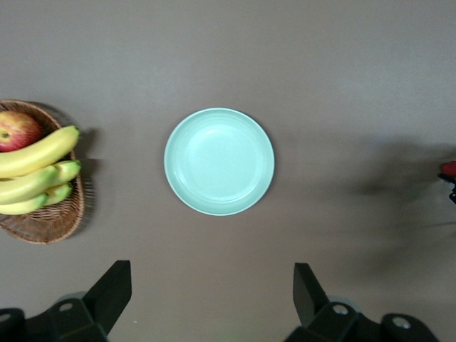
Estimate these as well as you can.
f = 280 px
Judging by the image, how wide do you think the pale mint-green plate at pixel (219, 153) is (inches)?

About 7.9 in.

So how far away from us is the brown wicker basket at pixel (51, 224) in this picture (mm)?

About 556 mm.

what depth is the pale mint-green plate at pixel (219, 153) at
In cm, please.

About 51.8 cm.

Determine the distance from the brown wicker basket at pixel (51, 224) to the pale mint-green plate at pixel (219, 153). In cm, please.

About 37.2 cm.

